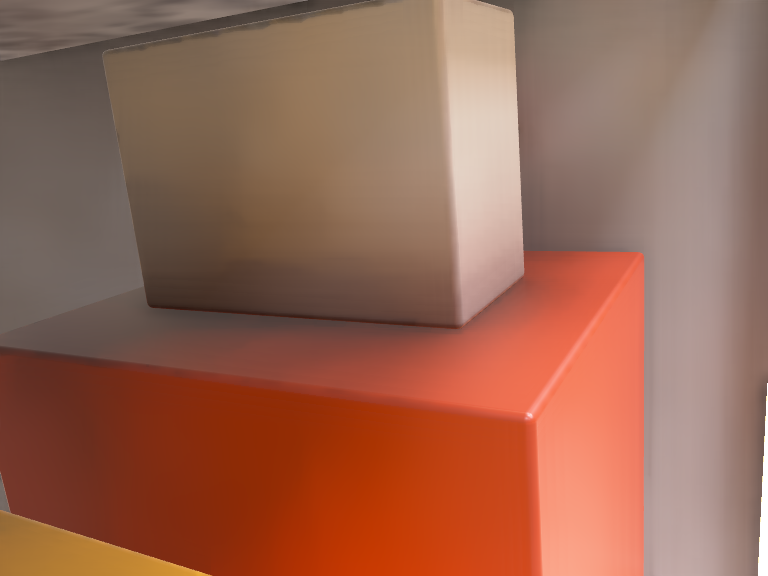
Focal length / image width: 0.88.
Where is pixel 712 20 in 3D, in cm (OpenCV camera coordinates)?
(12.3, -10.0, 25.5)

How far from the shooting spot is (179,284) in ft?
0.693

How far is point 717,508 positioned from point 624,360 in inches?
5.60

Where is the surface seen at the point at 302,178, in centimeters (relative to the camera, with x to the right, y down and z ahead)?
(-2.1, -2.9, 18.0)

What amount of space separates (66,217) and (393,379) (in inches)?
15.13

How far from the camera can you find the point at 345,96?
167 mm

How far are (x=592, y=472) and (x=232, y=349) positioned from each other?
0.311 ft

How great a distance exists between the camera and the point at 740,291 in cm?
27.4

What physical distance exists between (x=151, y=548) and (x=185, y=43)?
0.137 meters

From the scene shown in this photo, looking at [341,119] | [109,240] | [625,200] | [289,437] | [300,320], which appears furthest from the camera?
[109,240]

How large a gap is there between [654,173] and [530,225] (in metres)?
0.056

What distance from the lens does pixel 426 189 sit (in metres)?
0.164

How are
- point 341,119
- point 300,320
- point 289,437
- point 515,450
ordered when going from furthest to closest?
point 300,320
point 341,119
point 289,437
point 515,450

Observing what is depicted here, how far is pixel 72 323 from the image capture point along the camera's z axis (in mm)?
212

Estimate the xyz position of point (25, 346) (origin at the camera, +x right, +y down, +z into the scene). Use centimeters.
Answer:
(-10.1, 1.6, 19.2)

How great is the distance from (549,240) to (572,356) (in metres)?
0.165

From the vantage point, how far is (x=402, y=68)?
15.9 cm

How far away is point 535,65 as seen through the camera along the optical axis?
0.289 metres

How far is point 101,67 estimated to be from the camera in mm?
405

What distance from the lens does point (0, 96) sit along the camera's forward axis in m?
0.455

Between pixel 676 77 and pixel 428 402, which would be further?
pixel 676 77

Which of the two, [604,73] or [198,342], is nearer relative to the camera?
[198,342]

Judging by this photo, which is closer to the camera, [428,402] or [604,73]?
[428,402]
